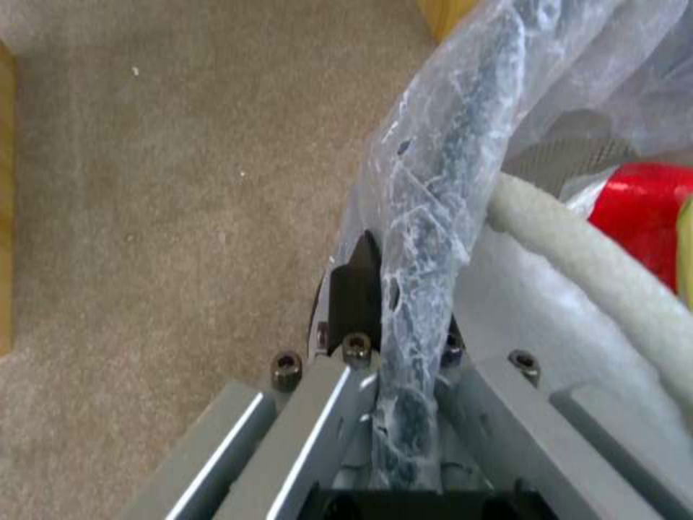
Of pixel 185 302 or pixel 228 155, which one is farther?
pixel 228 155

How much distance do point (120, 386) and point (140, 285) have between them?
0.289ft

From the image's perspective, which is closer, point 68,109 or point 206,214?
point 206,214

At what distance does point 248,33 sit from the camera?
553 mm

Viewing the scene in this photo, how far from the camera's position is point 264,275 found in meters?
0.42

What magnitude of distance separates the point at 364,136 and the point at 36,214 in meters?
0.43

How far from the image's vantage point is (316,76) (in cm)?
52.5

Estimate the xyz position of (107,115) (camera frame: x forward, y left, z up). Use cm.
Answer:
(49.9, 34.5, 15.6)

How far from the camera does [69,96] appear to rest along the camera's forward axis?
0.51m

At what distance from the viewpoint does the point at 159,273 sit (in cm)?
41.9

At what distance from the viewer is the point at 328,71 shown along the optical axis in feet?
1.73

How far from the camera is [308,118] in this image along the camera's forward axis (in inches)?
19.64

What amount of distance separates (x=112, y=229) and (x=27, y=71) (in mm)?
279

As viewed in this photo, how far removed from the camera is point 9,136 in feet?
1.57

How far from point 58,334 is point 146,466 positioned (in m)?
0.16

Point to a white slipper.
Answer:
[578,237]

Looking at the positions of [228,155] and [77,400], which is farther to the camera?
[228,155]

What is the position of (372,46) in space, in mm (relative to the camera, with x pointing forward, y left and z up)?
(546, -37, 250)
